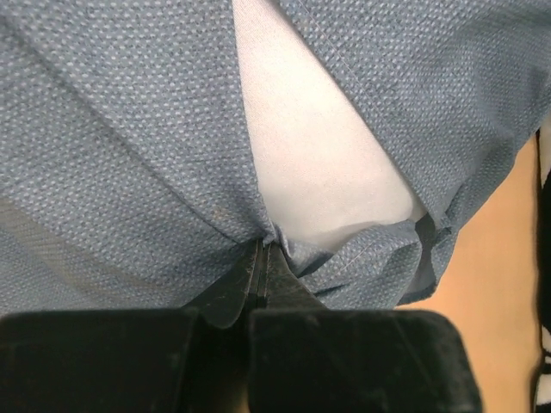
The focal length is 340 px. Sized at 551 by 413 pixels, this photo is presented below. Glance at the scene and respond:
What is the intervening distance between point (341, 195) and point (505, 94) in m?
0.096

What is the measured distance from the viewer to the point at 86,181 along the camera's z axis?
128 millimetres

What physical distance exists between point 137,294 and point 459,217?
0.170 meters

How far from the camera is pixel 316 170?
0.473ft

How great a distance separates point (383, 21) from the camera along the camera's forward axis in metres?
0.128

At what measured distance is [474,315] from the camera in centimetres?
39.8

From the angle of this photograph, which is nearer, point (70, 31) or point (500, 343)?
point (70, 31)

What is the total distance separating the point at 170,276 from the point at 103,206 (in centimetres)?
4.1

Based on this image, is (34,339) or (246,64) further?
(246,64)

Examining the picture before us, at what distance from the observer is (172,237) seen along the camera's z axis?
0.142 meters

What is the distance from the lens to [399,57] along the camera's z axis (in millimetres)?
133

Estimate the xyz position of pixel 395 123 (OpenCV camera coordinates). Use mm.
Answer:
(50, -35, 143)

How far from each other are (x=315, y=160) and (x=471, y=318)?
1.187ft

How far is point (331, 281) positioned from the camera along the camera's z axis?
151 millimetres

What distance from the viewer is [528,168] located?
17.45 inches

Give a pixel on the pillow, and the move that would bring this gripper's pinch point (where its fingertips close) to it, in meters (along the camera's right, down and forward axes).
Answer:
[319, 172], offset (0.024, -0.031, -0.005)

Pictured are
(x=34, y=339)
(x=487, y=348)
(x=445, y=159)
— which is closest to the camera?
(x=34, y=339)

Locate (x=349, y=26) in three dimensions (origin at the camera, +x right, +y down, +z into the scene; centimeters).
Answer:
(2.7, -6.7, 12.7)
